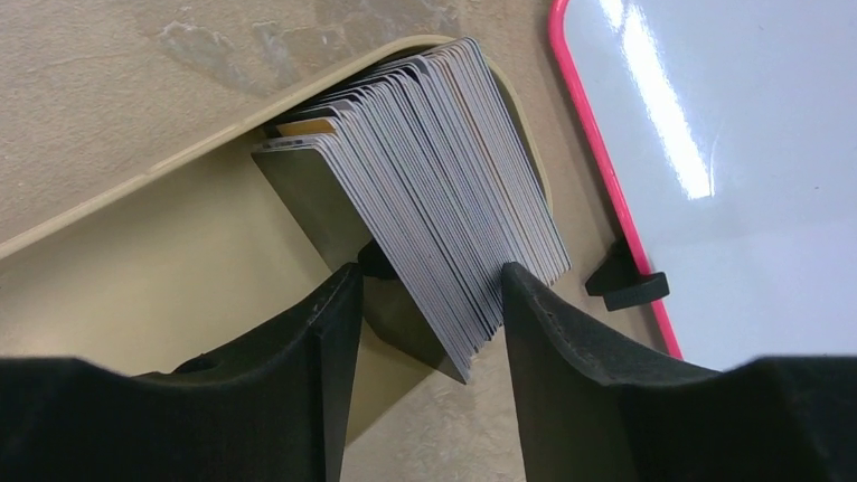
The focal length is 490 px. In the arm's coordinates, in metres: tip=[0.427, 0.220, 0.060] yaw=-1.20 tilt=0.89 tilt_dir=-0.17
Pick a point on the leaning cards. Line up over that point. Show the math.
Leaning cards: at (445, 158)
Where the gripper would land: (431, 271)
Offset right in the image ≈ -0.002 m
Offset up in the image ≈ 0.035 m
Image right, in the arm's axes = (cos(yaw), sin(yaw)) = (cos(-1.20), sin(-1.20)) = (0.362, -0.932)
Image up, in the arm's axes = (-sin(yaw), cos(yaw)) = (0.932, 0.362)
Move = offset right × image right + offset up × image up = -0.002 × (0.362, -0.932) + 0.035 × (0.932, 0.362) = (0.032, 0.015) m
Goal = tip + move = (0.427, 0.220) + (0.032, 0.015) = (0.459, 0.235) m
Distance to move = √(0.032² + 0.015²) = 0.035 m
Lined up before moving (within 0.02 m)? 0.035 ≥ 0.02, so no
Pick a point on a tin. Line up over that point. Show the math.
Tin: at (176, 235)
Where the gripper would land: (431, 271)
Offset right in the image ≈ -0.065 m
Offset up in the image ≈ 0.011 m
Image right, in the arm's axes = (cos(yaw), sin(yaw)) = (cos(-1.20), sin(-1.20)) = (0.362, -0.932)
Image up, in the arm's axes = (-sin(yaw), cos(yaw)) = (0.932, 0.362)
Move = offset right × image right + offset up × image up = -0.065 × (0.362, -0.932) + 0.011 × (0.932, 0.362) = (-0.013, 0.065) m
Goal = tip + move = (0.427, 0.220) + (-0.013, 0.065) = (0.414, 0.285) m
Distance to move = √((-0.013)² + 0.065²) = 0.066 m
Lined up before moving (within 0.02 m)? 0.066 ≥ 0.02, so no
